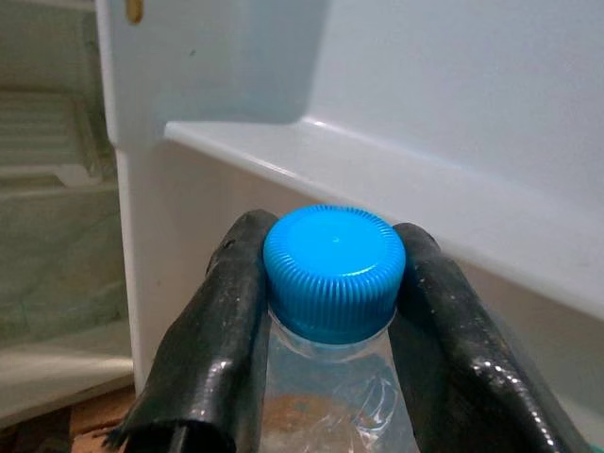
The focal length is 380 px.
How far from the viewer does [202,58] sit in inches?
7.56

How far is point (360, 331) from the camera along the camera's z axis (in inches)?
2.94

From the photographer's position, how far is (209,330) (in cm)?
5.9

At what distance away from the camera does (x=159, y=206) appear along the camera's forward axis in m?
0.217

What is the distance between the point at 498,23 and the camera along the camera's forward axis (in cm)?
14.4

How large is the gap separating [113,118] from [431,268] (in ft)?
0.552

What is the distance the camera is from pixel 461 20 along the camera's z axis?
15.0cm

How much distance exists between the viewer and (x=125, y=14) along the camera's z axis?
163 mm

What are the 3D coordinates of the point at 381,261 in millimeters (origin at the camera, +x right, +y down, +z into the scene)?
(16, 8, 73)

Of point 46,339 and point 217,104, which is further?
point 46,339

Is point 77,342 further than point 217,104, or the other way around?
point 77,342

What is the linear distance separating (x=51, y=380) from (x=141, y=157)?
0.369m

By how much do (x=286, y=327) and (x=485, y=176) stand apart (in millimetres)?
127

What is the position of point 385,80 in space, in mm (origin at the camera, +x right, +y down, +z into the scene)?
(39, -67, 176)

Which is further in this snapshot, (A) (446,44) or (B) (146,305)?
(B) (146,305)

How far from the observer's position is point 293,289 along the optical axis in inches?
2.81

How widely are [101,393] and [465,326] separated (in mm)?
490
